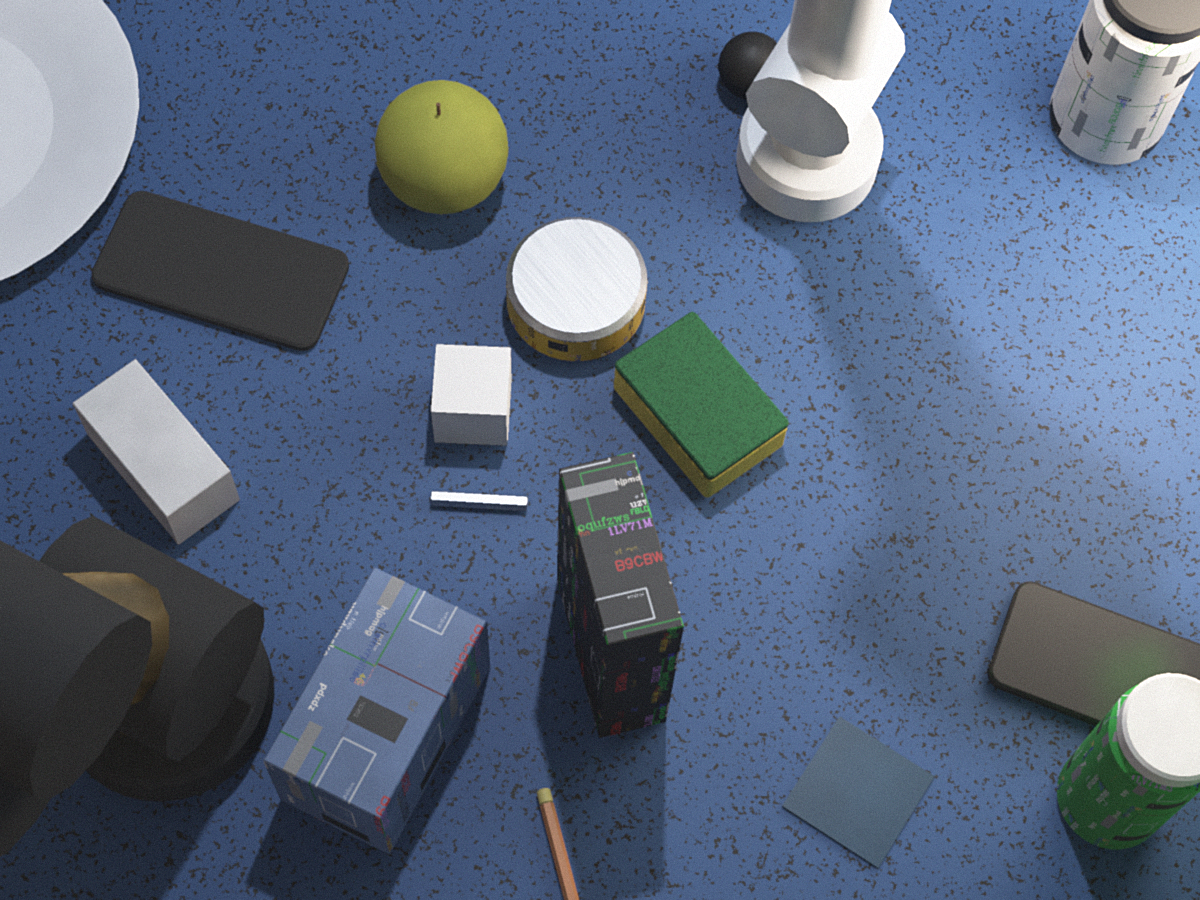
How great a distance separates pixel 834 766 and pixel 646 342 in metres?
0.271

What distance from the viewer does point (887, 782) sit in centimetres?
117.9

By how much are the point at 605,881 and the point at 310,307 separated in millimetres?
390

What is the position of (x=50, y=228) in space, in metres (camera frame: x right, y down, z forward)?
(-0.335, -0.135, 1.290)

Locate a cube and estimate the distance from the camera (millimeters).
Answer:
(471, 394), 1224 millimeters

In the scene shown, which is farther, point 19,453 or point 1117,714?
point 19,453

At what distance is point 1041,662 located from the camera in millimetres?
1203

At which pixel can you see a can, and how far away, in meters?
(576, 289), 1.263 meters

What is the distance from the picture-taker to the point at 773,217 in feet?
4.353

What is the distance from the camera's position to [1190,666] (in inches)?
47.43

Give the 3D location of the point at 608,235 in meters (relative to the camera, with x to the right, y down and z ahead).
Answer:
(0.005, -0.130, 1.278)

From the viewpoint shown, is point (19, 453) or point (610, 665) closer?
point (610, 665)

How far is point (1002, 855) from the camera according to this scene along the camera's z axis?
116.6 centimetres

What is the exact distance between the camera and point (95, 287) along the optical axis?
1294 mm

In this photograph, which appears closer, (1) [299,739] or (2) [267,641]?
(1) [299,739]

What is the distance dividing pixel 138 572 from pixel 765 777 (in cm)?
36.6

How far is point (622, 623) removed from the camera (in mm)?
1041

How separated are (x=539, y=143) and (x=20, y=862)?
53.9cm

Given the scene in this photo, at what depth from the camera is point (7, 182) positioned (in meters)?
1.318
